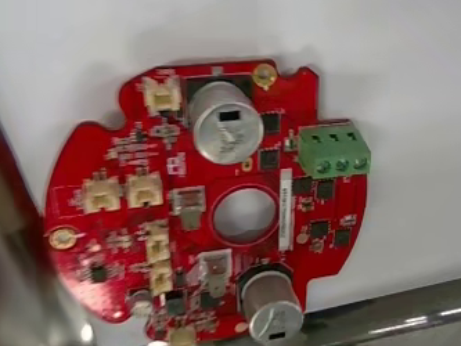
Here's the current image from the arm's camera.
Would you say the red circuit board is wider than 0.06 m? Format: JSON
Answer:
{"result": true}
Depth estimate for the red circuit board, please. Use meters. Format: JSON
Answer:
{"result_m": 0.150}
